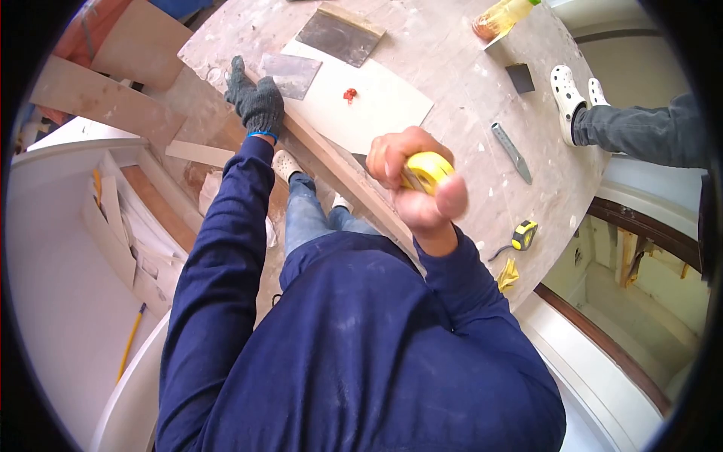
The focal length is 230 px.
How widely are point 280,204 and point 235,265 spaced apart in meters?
1.07

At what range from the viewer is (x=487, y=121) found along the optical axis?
17.31 inches

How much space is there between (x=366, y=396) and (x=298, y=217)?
0.61 meters

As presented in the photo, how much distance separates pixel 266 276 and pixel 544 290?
1578 millimetres

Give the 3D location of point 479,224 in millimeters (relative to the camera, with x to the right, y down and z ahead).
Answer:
(280, -8, 513)

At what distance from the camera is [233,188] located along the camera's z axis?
0.27 meters

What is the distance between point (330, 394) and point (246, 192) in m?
0.25

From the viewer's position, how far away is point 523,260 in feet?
1.90

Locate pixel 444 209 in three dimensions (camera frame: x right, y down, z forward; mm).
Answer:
(56, -13, 152)

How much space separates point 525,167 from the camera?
0.48m

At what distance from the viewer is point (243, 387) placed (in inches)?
5.31

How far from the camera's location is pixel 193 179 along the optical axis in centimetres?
112.0

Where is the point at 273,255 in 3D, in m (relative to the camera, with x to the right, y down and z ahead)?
(-0.502, 0.154, 1.232)

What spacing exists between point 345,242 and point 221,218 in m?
0.30

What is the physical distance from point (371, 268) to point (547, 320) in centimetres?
116.7

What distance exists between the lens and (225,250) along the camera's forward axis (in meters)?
0.23

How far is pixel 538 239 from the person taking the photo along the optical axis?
1.843 ft

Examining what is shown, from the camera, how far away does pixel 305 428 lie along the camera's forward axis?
112mm
